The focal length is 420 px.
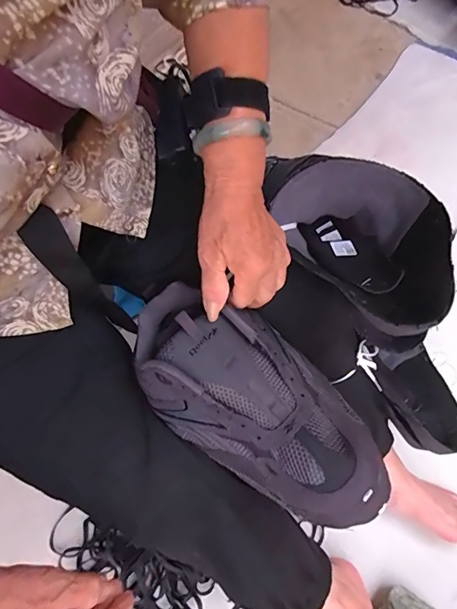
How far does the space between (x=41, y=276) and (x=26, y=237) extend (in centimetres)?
4.6

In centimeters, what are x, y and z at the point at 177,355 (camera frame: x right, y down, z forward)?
(-4.2, 4.3, 35.4)

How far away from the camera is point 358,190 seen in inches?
19.87

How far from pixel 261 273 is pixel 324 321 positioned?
7.51 inches

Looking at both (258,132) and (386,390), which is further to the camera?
(386,390)

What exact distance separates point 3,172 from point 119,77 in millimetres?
96

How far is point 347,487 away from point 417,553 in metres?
0.428

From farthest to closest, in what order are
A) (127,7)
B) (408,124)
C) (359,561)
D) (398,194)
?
(408,124), (359,561), (398,194), (127,7)

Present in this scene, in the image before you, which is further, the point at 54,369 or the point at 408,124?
the point at 408,124

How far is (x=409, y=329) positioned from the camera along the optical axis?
34.8 cm

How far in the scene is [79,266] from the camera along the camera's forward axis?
1.155 feet

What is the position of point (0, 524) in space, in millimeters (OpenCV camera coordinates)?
(-318, 308, 592)

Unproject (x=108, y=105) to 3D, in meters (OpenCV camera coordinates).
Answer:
(-0.076, -0.127, 0.270)

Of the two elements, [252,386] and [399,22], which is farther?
[399,22]

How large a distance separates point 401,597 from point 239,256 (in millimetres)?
564

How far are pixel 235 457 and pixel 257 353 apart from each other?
97 mm

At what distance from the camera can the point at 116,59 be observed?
10.53 inches

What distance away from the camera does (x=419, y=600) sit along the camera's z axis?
59.9cm

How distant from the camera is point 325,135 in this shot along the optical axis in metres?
1.063

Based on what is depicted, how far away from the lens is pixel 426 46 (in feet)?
3.817

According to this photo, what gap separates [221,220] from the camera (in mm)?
338

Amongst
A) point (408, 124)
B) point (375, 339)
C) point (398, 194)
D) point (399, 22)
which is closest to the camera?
point (398, 194)

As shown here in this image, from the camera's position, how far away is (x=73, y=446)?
0.346m
